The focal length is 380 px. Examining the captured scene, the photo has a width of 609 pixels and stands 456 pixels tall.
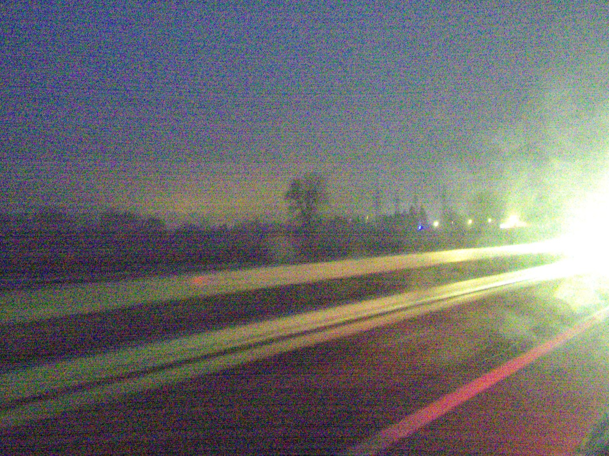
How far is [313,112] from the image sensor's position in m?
2.05

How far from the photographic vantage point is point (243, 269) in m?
8.25

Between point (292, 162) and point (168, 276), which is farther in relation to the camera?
point (168, 276)

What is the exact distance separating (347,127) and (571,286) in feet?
27.3

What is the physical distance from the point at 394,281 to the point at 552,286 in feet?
11.2

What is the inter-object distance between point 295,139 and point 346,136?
0.63 metres

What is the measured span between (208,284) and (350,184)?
17.9 feet

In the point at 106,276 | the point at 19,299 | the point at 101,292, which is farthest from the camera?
the point at 106,276

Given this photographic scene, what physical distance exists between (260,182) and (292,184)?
1.34 ft

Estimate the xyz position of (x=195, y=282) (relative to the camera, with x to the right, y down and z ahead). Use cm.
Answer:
(-205, 99, 718)

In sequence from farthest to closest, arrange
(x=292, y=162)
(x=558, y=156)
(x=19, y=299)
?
1. (x=19, y=299)
2. (x=558, y=156)
3. (x=292, y=162)

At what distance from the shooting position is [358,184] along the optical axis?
7.75ft

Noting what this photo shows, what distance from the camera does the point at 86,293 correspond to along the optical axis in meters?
6.02

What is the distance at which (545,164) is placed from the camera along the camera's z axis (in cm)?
234

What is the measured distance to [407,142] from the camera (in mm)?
2567

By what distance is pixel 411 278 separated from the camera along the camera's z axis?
953 centimetres

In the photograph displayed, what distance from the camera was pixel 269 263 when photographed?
9.04 m

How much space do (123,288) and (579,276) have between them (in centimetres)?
1065

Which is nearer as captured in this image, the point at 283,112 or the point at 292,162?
the point at 292,162

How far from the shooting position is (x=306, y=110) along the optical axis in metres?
2.13

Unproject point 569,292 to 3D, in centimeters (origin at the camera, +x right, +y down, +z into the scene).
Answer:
(556, 130, 779)

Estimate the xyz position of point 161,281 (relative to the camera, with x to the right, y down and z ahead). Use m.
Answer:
(-2.57, 0.93, 6.91)

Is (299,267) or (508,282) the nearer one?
(508,282)
